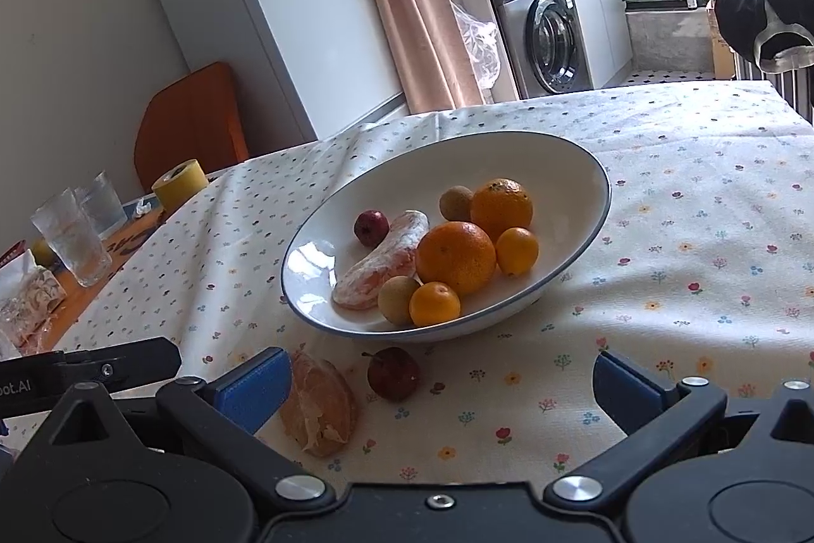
1. If objects were handed over in order from the top of the image to the bottom, which of the small red fruit @ <393, 372> or the yellow tape roll would be handed over last?
The small red fruit
2. Picture this frame reflected across its horizontal center line. On which side of the yellow tape roll, right or left, does the small red fruit @ <393, 372> land?
Right
3. Suppose the yellow tape roll is to be moved into the small red fruit @ <393, 372>'s column of the photo. Is the needed shift toward the right?
Yes
4. If someone wrongly assumed the yellow tape roll and the small red fruit @ <393, 372> were equally far from the camera, would they overestimate or underestimate how big the small red fruit @ <393, 372> is compared with the yellow tape roll?
Overestimate
5. If this photo were converted to a disparity image with closer points shown lighter, which would be darker, the small red fruit @ <393, 372> or the yellow tape roll?
The yellow tape roll
